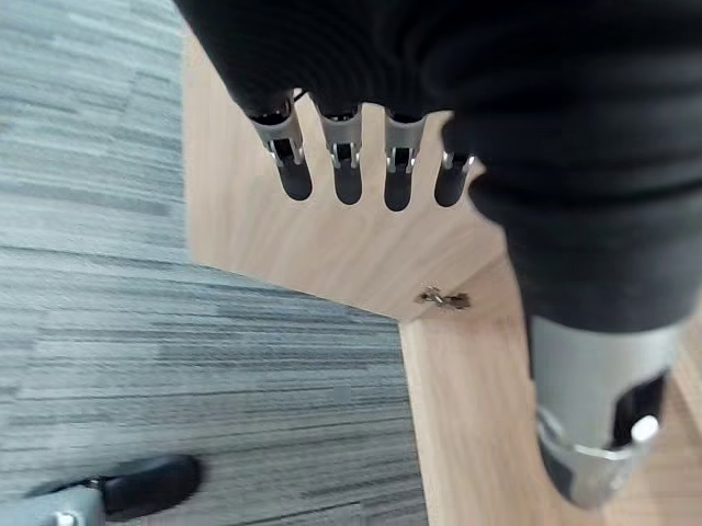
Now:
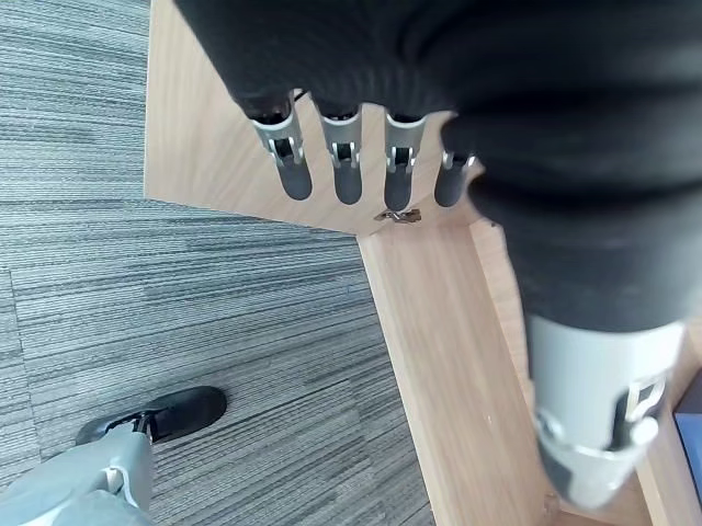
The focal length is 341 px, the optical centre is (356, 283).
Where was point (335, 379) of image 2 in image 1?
[342, 499]
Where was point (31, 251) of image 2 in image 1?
[73, 296]
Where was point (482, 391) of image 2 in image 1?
out of view
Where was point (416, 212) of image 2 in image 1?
[464, 297]
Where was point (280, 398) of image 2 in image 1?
[267, 509]
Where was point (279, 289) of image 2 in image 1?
[300, 369]
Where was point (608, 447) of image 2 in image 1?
on the gripper
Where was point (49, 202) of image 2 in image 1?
[108, 257]
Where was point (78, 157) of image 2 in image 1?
[147, 224]
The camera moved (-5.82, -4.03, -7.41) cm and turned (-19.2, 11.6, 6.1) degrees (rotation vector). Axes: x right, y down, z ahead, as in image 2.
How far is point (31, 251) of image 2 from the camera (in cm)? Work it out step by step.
In image 1: (73, 296)
Lens distortion: small
Corrected for the turn = (73, 296) rotated by (19.2, -11.6, -6.1) degrees = (-85, 211)
Parallax in x = -85 − 31 = -116 px
Pixels from centre = -85 − 356 = -441 px
Depth = (focal length × move right − pixels from centre × move ahead) / parallax = (341 × (-5.82) − (-441) × (-7.41)) / (-116) = (-1984.62 − 3267.81) / (-116) = -5252.43 / (-116) = 45.3 cm
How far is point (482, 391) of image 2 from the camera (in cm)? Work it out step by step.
In image 1: out of view, so can't triangulate
Depth ≈ 68.8 cm
